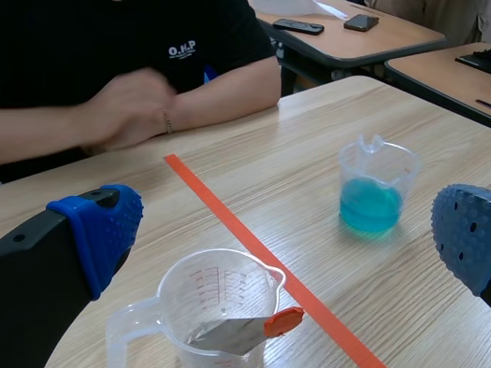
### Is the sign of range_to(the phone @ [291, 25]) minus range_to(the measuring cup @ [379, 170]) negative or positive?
Positive

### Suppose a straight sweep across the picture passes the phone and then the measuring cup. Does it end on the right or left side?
Right

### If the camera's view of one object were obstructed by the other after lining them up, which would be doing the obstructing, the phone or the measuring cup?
The measuring cup

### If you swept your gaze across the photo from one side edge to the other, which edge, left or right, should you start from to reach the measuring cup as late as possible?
Left

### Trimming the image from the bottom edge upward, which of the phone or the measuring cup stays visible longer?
The phone

